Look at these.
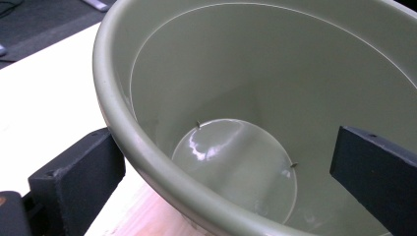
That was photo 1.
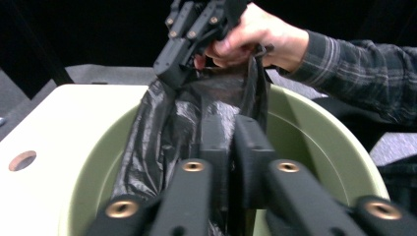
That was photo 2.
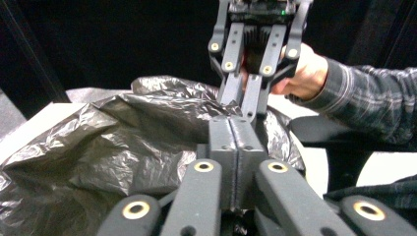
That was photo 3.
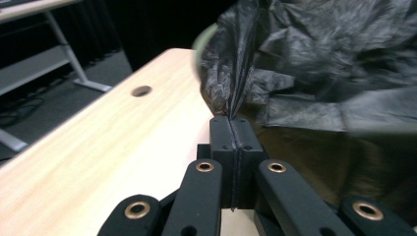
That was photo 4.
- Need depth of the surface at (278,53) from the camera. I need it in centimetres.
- Around 16.3 centimeters.
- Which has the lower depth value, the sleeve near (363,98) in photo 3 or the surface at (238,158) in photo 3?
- The surface at (238,158) in photo 3 is the nearer one.
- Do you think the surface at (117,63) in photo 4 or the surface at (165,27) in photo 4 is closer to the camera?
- The surface at (165,27) in photo 4, I think.
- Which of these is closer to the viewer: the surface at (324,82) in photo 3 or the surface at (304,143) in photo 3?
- Should be the surface at (324,82) in photo 3.
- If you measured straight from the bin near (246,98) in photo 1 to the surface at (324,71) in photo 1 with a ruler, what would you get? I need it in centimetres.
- I get 7.1 centimeters.
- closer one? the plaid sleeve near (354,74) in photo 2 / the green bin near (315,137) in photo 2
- The closer one is the green bin.
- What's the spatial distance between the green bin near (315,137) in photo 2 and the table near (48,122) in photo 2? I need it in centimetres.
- It's about 55.4 centimeters.
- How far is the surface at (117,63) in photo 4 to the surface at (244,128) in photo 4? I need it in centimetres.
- Around 239.3 centimeters, point to point.
